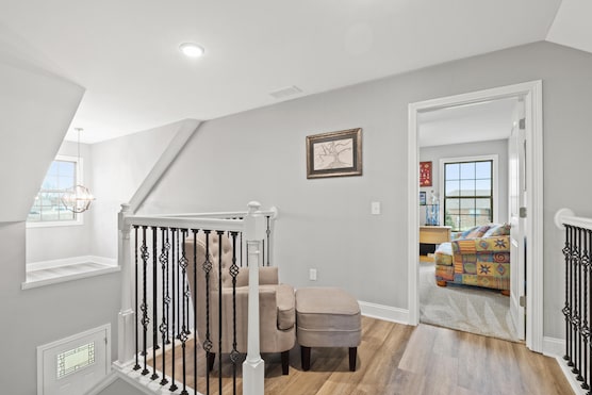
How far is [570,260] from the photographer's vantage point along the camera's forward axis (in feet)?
7.21

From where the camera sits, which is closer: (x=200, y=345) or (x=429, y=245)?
(x=200, y=345)

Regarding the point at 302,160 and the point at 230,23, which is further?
the point at 302,160

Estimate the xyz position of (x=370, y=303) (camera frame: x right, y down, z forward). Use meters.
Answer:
(0.74, 1.08, 3.13)

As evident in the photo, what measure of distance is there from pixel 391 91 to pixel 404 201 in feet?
3.57

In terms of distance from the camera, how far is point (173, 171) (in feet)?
16.2

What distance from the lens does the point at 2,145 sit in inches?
114

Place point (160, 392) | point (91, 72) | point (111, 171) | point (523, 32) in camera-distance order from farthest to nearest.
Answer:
point (111, 171)
point (91, 72)
point (523, 32)
point (160, 392)

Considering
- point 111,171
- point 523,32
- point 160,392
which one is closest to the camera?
point 160,392

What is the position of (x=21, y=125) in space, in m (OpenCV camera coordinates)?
(-2.70, -0.71, 2.90)

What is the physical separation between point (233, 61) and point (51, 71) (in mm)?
1702

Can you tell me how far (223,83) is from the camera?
3215 millimetres

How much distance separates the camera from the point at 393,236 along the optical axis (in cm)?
301

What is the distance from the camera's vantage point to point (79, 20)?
80.8 inches

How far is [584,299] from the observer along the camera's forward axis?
6.76 feet

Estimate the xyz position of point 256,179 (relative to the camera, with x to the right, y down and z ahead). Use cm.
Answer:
(-53, -23, 396)

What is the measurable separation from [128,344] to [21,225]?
2818 millimetres

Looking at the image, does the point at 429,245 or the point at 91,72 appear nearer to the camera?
the point at 91,72

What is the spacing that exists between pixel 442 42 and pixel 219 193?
10.3 feet

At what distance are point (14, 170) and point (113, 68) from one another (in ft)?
5.46

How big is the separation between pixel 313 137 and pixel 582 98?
2.19 m

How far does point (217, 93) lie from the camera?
3.47 meters

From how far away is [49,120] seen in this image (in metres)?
3.07
